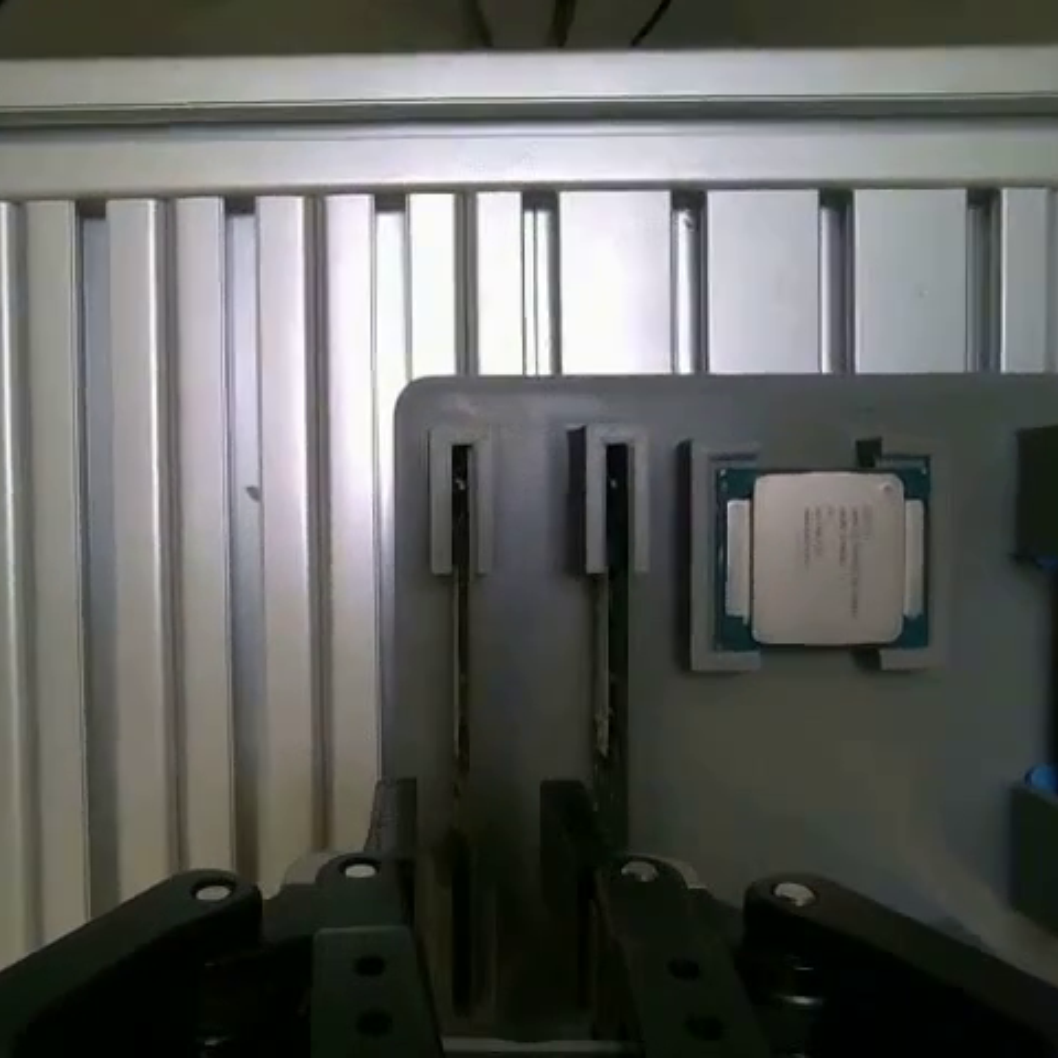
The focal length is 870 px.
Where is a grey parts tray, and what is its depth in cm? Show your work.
Location: (860, 770)
Endpoints: (390, 699), (1052, 695)
Apparent size = sqrt((1052 - 390)^2 + (699 - 695)^2) = 662 px
Actual size: about 17.3 cm
Distance from the camera = focal length * actual size / apparent size = 870 * 17.3 / 662 = 22.7 cm
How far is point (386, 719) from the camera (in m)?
0.238
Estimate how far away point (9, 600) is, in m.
0.239
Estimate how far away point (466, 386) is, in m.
0.226
